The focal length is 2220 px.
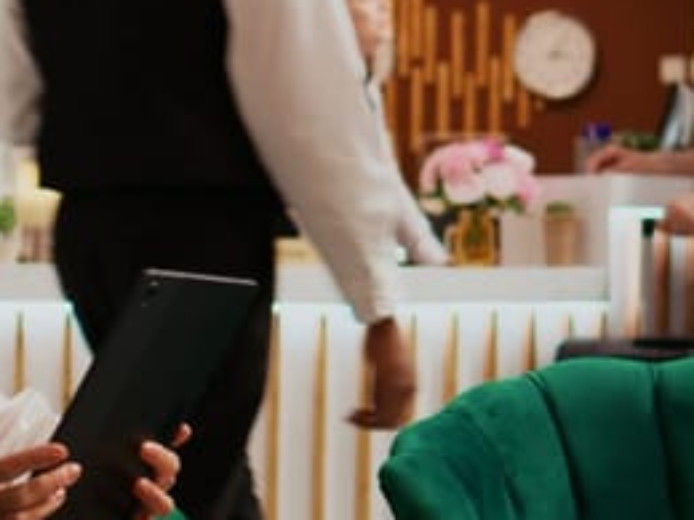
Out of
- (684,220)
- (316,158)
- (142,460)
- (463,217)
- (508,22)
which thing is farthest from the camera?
(508,22)

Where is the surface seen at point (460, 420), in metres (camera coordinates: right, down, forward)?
(0.12, 0.18, 2.44)

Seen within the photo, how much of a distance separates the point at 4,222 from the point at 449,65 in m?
5.40

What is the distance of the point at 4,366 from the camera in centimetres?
482

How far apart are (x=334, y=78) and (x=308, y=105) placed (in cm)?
6

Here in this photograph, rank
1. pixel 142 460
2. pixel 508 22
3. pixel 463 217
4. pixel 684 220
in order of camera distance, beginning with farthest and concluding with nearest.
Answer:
pixel 508 22 → pixel 463 217 → pixel 684 220 → pixel 142 460

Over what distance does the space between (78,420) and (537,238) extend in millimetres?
3418

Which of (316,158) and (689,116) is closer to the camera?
(316,158)

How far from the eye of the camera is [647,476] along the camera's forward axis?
265 centimetres

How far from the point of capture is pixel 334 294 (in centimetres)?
491

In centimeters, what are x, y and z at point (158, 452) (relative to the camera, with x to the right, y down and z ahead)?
(-17, 17, 195)

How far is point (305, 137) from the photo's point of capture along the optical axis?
2512 millimetres

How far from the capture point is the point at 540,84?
10.2 m

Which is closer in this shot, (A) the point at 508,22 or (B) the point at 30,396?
(B) the point at 30,396

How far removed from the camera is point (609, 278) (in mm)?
5033

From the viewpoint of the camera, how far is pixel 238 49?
252cm

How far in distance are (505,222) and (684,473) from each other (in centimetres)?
258

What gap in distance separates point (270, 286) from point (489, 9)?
25.6ft

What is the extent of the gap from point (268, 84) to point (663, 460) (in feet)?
2.17

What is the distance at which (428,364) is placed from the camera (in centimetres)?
504

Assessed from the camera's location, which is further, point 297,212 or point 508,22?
point 508,22

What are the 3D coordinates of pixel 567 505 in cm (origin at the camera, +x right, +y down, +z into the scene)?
(26, 29, 261)

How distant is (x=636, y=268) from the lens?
5.06 meters
